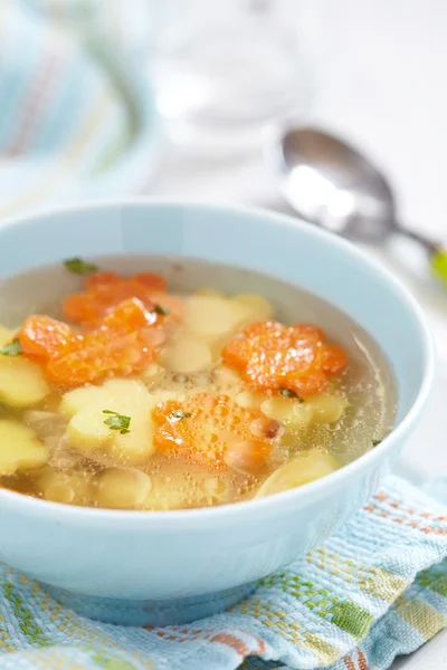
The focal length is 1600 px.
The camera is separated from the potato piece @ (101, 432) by 404 millimetres.
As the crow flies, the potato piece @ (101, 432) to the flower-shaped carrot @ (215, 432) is 29 millimetres.
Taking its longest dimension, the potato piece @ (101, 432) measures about 30 millimetres.
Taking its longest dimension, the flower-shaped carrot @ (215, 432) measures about 31 millimetres.
